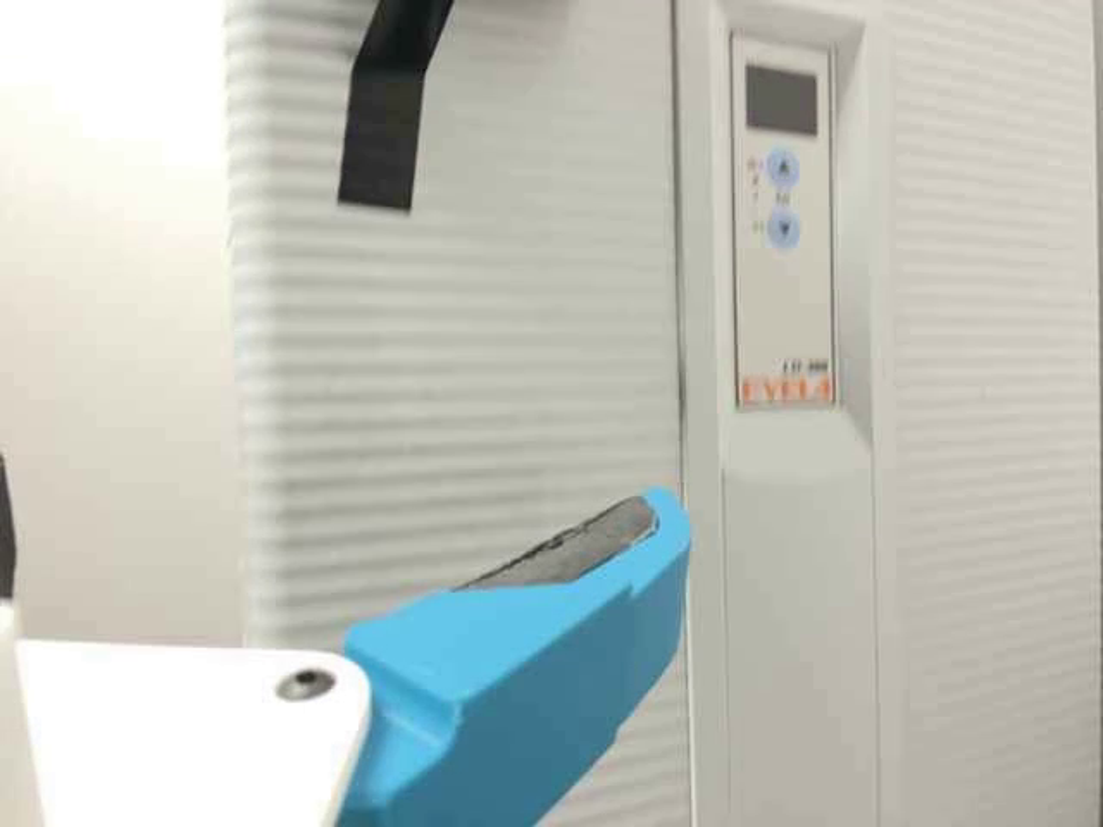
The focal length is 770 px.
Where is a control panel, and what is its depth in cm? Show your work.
Pixel: (785, 309)
Endpoints: (782, 41), (784, 405)
Size in the image = sqrt((784 - 782)**2 + (405 - 41)**2) = 364 px
Actual size ~ 11.1 cm
Depth = focal length * actual size / size in the image = 770 * 11.1 / 364 = 23.5 cm
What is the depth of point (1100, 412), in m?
0.27
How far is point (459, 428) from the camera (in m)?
0.20
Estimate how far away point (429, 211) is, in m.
0.20
